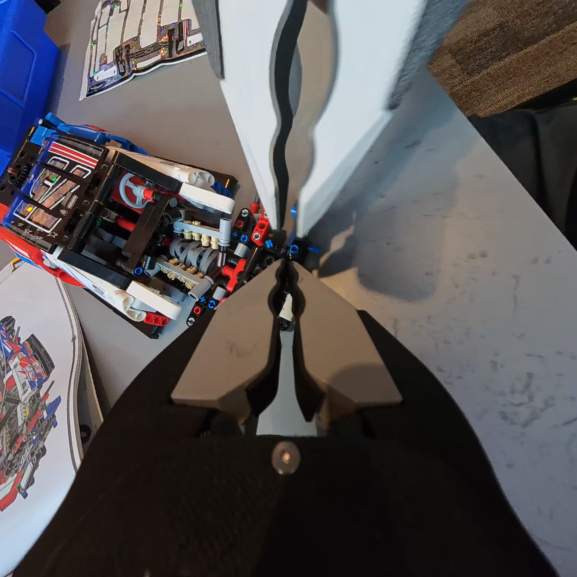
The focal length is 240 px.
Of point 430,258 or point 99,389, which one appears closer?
point 430,258

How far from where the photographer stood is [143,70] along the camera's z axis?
0.866ft

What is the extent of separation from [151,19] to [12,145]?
20.6 centimetres

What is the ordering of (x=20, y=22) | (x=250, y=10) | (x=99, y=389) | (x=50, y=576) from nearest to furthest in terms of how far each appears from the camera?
1. (x=50, y=576)
2. (x=250, y=10)
3. (x=99, y=389)
4. (x=20, y=22)

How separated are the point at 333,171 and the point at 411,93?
146 millimetres

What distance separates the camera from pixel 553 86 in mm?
791

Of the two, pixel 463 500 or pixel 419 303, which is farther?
pixel 419 303

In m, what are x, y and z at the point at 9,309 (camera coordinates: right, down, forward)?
(-0.280, 0.021, 0.243)

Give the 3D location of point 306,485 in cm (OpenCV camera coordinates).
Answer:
(0.3, 3.7, 4.6)

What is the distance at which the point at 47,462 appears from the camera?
15.9cm

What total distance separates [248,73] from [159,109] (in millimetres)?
228

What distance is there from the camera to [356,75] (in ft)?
0.252

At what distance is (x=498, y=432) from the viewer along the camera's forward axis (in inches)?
4.96

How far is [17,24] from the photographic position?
0.878ft

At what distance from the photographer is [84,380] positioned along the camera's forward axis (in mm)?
193

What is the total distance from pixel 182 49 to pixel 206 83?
0.199 ft

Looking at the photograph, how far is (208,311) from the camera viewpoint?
0.096m
